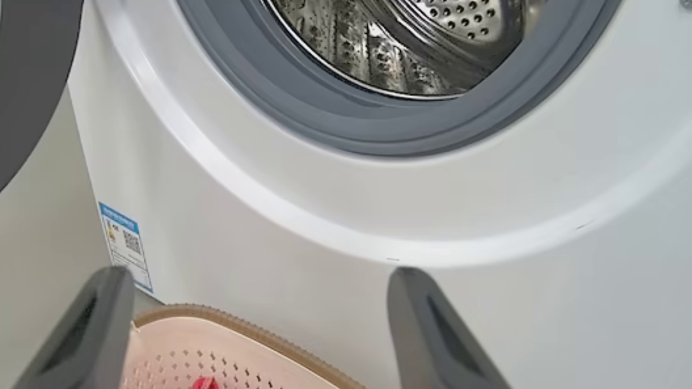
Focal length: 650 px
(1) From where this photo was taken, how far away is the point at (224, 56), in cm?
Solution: About 46.3 cm.
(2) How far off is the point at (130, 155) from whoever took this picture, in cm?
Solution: Estimated at 55.4 cm.
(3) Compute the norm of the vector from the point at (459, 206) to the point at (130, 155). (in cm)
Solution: Around 29.7 cm, point to point.
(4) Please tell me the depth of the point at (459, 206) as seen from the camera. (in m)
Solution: It's about 0.417 m away.
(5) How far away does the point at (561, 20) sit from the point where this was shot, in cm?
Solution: I'd say 32.7 cm.
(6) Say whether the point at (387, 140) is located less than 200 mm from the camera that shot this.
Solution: No.
